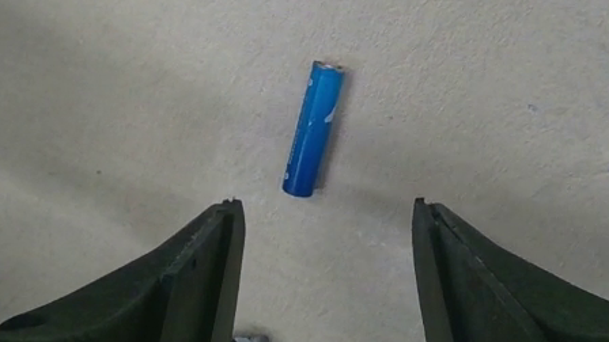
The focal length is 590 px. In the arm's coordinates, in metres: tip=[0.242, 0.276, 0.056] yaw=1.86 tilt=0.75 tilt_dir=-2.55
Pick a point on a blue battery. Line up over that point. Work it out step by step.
Blue battery: at (326, 75)
Where the gripper would land: (364, 171)
Error right in the picture ≈ -0.009 m
Error up in the picture ≈ 0.032 m
Picture right, in the arm's axes = (cos(yaw), sin(yaw)) = (cos(1.86), sin(1.86)) = (-0.285, 0.958)
Picture up, in the arm's axes = (-sin(yaw), cos(yaw)) = (-0.958, -0.285)
Move = error right × picture right + error up × picture up = -0.009 × (-0.285, 0.958) + 0.032 × (-0.958, -0.285) = (-0.028, -0.018) m
New position = tip + move = (0.242, 0.276) + (-0.028, -0.018) = (0.214, 0.258) m
Length of the move = √((-0.028)² + (-0.018)²) = 0.033 m
Already lined up (within 0.02 m)? 0.033 ≥ 0.02, so no
